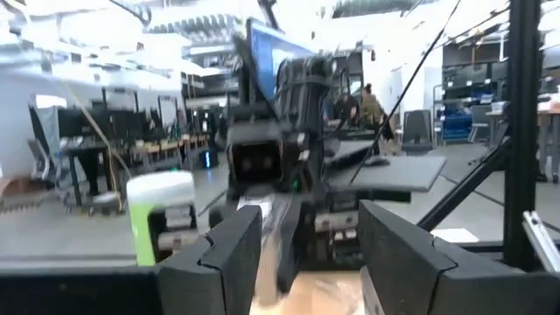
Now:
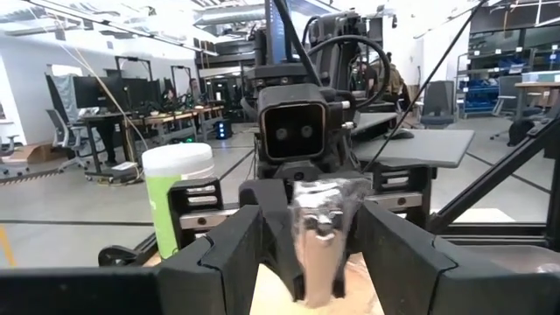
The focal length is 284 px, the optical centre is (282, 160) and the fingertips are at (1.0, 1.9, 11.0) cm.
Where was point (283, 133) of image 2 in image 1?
[248, 164]
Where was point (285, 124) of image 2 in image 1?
[250, 157]
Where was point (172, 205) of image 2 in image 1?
[152, 226]
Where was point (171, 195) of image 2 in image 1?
[151, 216]
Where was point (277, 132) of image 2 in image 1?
[243, 164]
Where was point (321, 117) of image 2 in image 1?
[279, 151]
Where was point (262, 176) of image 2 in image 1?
[231, 200]
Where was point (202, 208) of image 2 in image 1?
[178, 229]
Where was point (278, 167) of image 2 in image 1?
[244, 193]
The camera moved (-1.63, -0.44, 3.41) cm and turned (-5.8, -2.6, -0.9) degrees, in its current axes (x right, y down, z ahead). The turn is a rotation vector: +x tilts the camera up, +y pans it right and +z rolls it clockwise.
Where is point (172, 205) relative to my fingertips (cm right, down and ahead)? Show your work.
Match in image 1: (152, 226)
Lens distortion: small
Without the rotation = (152, 226) rotated by (5.8, 2.6, 0.9) degrees = (169, 193)
Disparity in y = 193 - 205 = -12 px
Pixels from centre = 193 - 160 = 33 px
Depth = (focal length * move down - pixels from centre * move ahead) / disparity = (284 * (-0.44) - 33 * 3.41) / (-12) = (-124.96 - 112.53) / (-12) = -237.49 / (-12) = 19.8 cm
Right of the camera = (x - centre x) * depth / focal length = (172 - 282) * 19.8 / 284 = -7.7 cm
Down from the camera = (y - centre y) * depth / focal length = (205 - 160) * 19.8 / 284 = 3.1 cm
From the fingertips = (right, down, depth) - fingertips = (-7.7, 3.1, 19.8) - (1.0, 1.9, 11.0) = (-8.7, 1.2, 8.8) cm
Between the fingers? no
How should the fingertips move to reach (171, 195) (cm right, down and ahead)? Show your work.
Match in image 1: (151, 216)
Lens distortion: small
Without the rotation = (151, 216) rotated by (5.8, 2.6, 0.9) degrees = (167, 184)
Disparity in y = 184 - 195 = -11 px
Pixels from centre = 184 - 160 = 24 px
Depth = (focal length * move down - pixels from centre * move ahead) / disparity = (284 * (-0.44) - 24 * 3.41) / (-11) = (-124.96 - 81.84) / (-11) = -206.8 / (-11) = 18.8 cm
Right of the camera = (x - centre x) * depth / focal length = (171 - 282) * 18.8 / 284 = -7.3 cm
Down from the camera = (y - centre y) * depth / focal length = (195 - 160) * 18.8 / 284 = 2.3 cm
From the fingertips = (right, down, depth) - fingertips = (-7.3, 2.3, 18.8) - (1.0, 1.9, 11.0) = (-8.3, 0.4, 7.8) cm
Between the fingers? no
